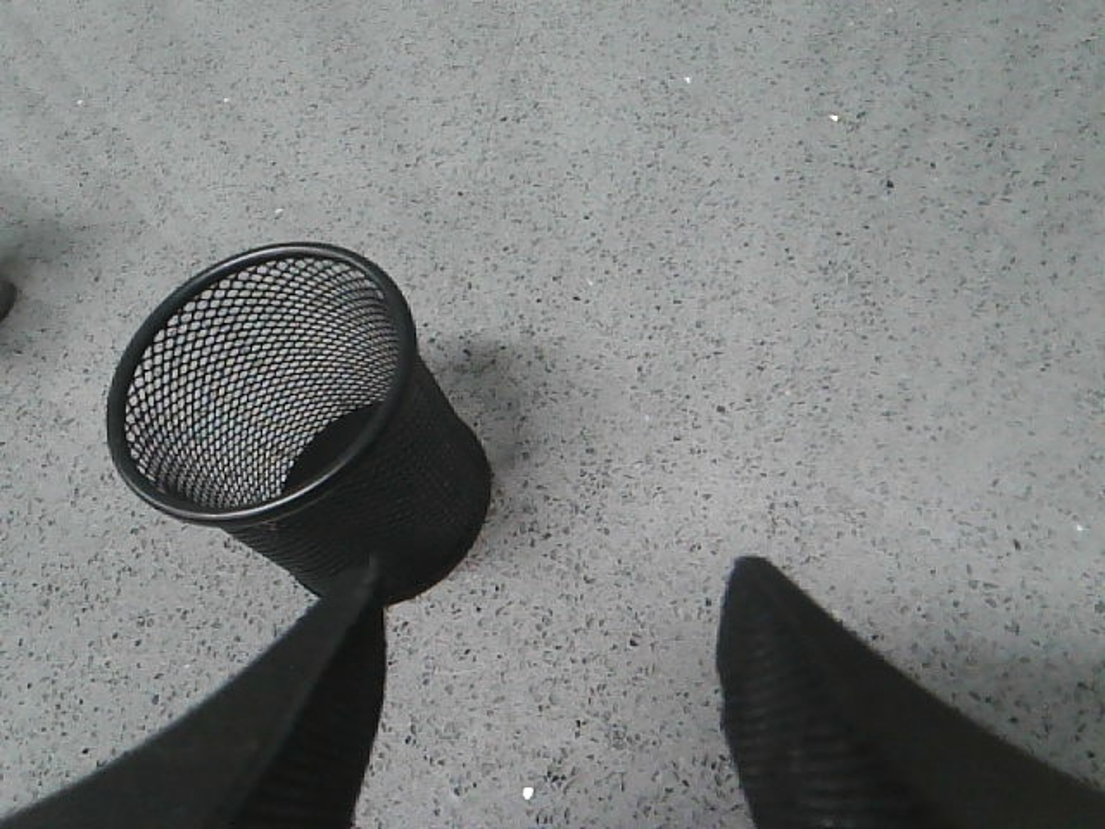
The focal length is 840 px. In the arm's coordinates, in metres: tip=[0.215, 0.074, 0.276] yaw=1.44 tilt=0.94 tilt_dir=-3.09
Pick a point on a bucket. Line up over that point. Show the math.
Bucket: pixel (284, 415)
Spot straight below the gripper: (700, 782)
Offset right in the image ≈ -0.134 m
Offset up in the image ≈ 0.127 m
Image right, in the arm's axes = (cos(yaw), sin(yaw)) = (cos(1.44), sin(1.44)) = (0.130, 0.991)
Image up, in the arm's axes = (-sin(yaw), cos(yaw)) = (-0.991, 0.130)
Move = offset right · image right + offset up · image up = -0.134 · (0.130, 0.991) + 0.127 · (-0.991, 0.130) = (-0.143, -0.116) m
Goal = tip + move = (0.215, 0.074) + (-0.143, -0.116) = (0.072, -0.042) m
Distance to move = √((-0.143)² + (-0.116)²) = 0.184 m
Lined up before the move (within 0.02 m)? 0.184 ≥ 0.02, so no
